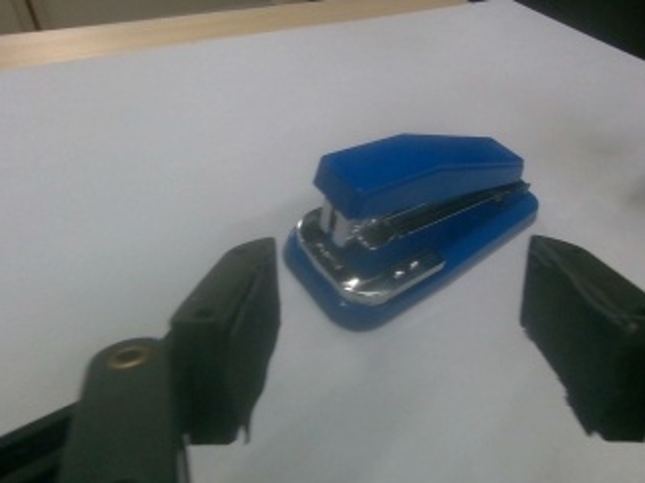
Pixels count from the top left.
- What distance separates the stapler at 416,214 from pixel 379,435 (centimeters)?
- About 8.7 cm.
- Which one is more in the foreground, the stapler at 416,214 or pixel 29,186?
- That's the stapler at 416,214.
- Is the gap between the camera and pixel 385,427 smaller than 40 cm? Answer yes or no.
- Yes
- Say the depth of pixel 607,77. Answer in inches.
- Around 15.1 in.
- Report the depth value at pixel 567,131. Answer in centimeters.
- Somewhere near 30.4 cm.
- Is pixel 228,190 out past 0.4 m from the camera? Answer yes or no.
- No
